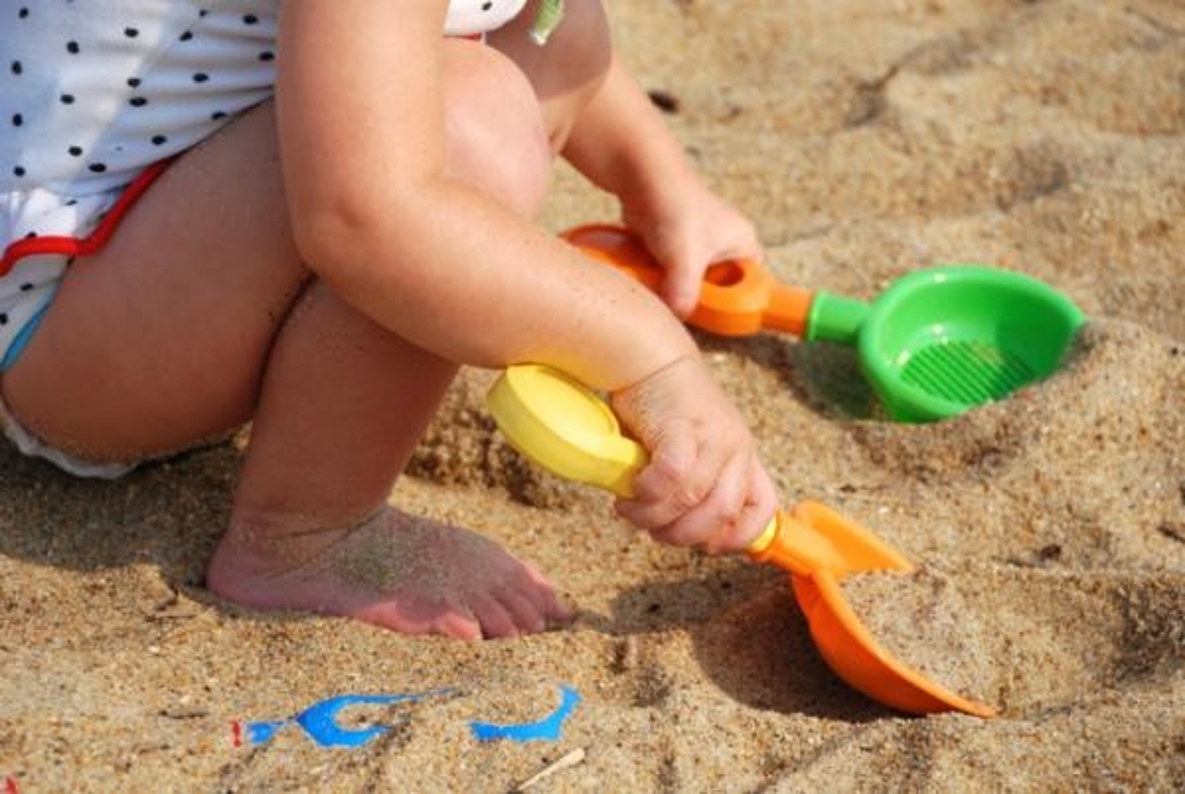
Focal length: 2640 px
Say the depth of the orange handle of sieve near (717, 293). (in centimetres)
The distance from the camera to the orange handle of sieve near (717, 293) is 111.1 centimetres.
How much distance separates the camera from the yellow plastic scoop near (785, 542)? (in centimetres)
The range from the camera to the yellow plastic scoop near (785, 542) is 93.3 centimetres.
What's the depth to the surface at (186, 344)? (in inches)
The depth of the surface at (186, 344) is 35.6 inches.
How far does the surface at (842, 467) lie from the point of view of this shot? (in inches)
In this image, the depth of the surface at (842, 467) is roughly 41.6 inches.
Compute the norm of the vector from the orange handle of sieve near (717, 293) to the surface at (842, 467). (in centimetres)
The segment joining the orange handle of sieve near (717, 293) and the surface at (842, 467) has a length of 10.1 centimetres.
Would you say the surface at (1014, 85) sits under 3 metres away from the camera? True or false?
true
